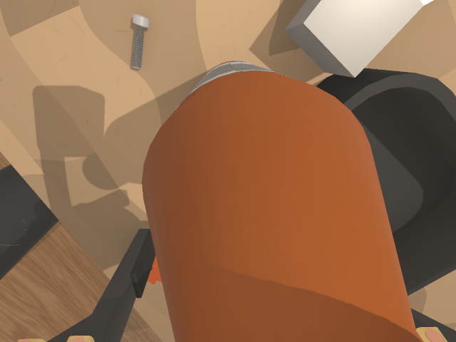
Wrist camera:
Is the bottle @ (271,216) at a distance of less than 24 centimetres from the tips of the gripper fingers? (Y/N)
Y
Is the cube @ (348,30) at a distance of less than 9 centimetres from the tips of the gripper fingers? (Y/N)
N
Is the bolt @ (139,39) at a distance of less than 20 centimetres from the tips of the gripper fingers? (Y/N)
Y
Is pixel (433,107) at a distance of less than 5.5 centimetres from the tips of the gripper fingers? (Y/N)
N
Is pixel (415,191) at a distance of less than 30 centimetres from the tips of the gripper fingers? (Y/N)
Y
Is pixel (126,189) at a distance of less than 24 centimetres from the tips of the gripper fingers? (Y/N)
Y
